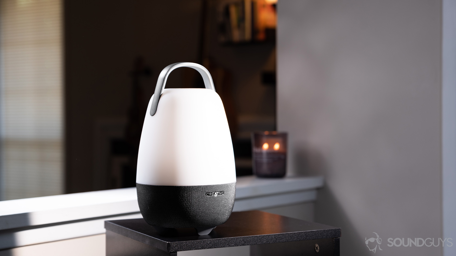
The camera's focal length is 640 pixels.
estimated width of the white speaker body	0.13 m.
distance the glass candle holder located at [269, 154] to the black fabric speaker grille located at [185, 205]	0.53 m.
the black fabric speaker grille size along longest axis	0.13 m.
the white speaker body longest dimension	0.23 m.
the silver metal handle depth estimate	0.91 m.
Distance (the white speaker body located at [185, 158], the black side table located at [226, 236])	0.13 m.
